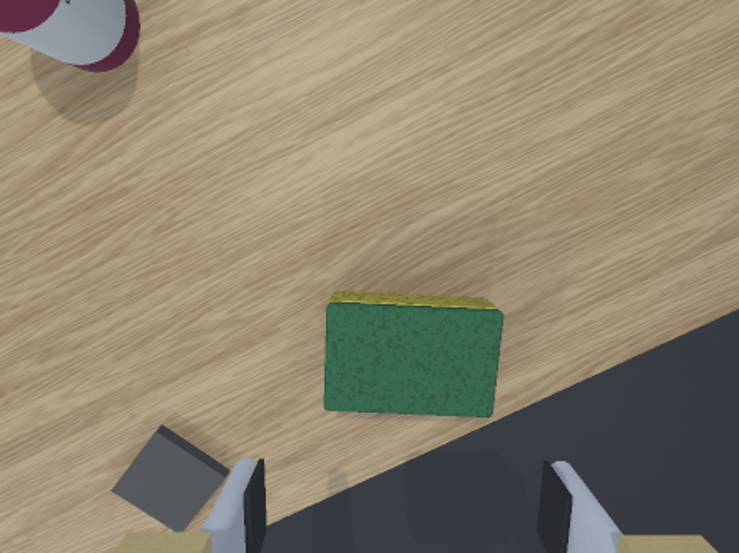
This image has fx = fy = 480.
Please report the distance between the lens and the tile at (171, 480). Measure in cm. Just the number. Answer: 28.8
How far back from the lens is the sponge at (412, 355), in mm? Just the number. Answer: 246
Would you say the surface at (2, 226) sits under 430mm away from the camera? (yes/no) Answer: yes
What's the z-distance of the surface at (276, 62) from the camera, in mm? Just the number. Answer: 259
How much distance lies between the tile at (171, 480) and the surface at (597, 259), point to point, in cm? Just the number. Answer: 28.7
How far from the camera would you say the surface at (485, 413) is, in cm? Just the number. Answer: 25.1
